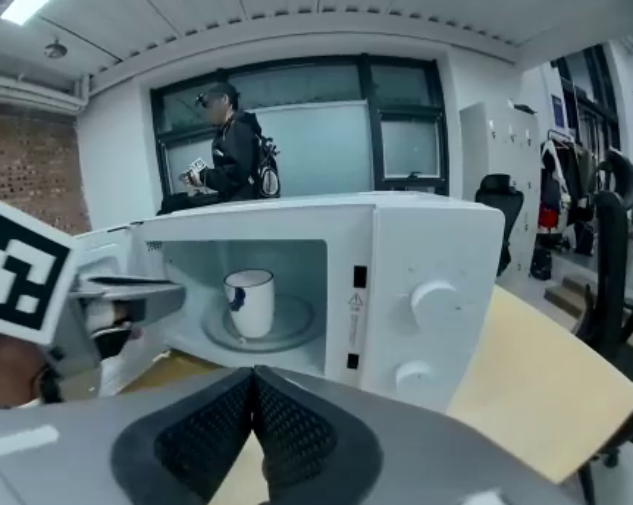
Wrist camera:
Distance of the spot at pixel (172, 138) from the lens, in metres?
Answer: around 2.143 m
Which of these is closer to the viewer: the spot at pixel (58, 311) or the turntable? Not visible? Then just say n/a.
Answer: the spot at pixel (58, 311)
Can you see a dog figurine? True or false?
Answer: false
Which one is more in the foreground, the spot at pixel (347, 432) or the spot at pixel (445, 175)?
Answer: the spot at pixel (347, 432)
